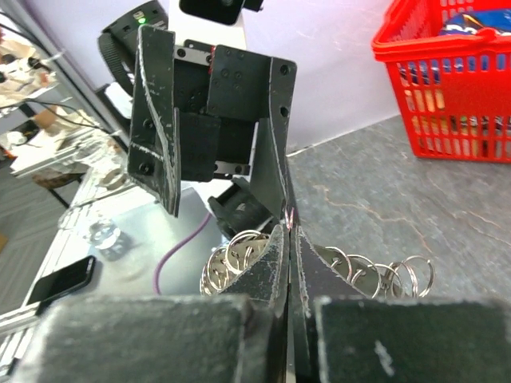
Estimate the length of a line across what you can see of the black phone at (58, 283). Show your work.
True size: about 15.0 cm
Opposite edges: (29, 297), (94, 267)
Size in pixels = sqrt((94 - 29)^2 + (297 - 267)^2) = 72 px
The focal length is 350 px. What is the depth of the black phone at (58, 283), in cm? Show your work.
Distance from the camera = focal length * true size / size in pixels = 350 * 15.0 / 72 = 72.9 cm
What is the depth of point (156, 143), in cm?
21.5
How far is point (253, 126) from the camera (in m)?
0.27
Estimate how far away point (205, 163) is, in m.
0.25
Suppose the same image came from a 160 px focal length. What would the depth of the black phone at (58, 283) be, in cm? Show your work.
Distance from the camera = focal length * true size / size in pixels = 160 * 15.0 / 72 = 33.3 cm
